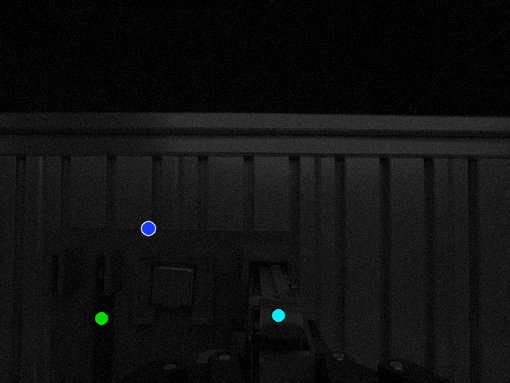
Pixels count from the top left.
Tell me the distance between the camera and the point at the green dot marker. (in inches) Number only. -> 9.5
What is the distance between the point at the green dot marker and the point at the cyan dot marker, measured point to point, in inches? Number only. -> 7.2
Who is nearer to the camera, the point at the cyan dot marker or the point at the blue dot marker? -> point at the cyan dot marker
